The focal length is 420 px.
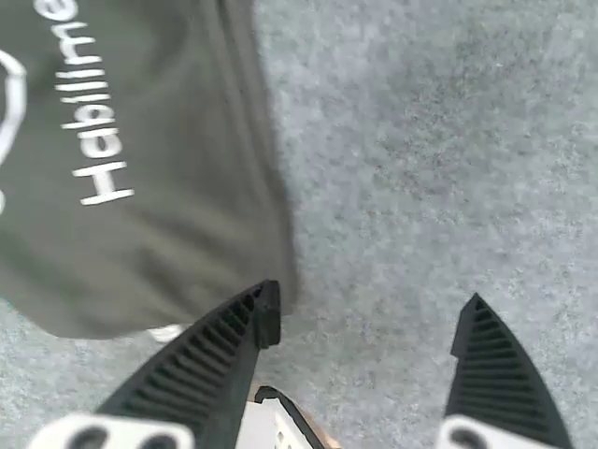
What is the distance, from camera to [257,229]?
0.246m

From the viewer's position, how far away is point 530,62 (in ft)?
0.761

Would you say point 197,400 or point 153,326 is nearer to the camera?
point 197,400

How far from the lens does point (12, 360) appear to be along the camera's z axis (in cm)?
25.6

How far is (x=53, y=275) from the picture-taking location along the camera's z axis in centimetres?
24.3

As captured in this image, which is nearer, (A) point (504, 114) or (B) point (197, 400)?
(B) point (197, 400)

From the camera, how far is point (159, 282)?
0.814ft

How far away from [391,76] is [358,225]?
0.085 metres

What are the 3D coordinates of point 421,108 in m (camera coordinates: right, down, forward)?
(0.063, -0.065, 0.235)

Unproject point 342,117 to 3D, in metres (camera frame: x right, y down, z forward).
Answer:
(0.019, -0.060, 0.234)

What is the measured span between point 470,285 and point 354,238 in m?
0.078

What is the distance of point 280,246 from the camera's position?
0.814 ft

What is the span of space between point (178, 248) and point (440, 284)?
15.8 cm

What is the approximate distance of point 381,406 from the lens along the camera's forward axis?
27.0 centimetres

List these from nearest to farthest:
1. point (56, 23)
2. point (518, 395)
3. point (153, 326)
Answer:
point (518, 395)
point (56, 23)
point (153, 326)

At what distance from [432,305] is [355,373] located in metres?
0.064

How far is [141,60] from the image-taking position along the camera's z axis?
0.736 ft

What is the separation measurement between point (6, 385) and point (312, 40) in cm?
27.5

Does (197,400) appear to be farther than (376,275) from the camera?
No

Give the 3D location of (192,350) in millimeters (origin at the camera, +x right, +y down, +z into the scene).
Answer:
(-26, 28, 96)

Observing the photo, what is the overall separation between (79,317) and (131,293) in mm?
35

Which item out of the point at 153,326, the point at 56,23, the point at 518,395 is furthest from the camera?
the point at 153,326

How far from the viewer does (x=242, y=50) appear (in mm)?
225
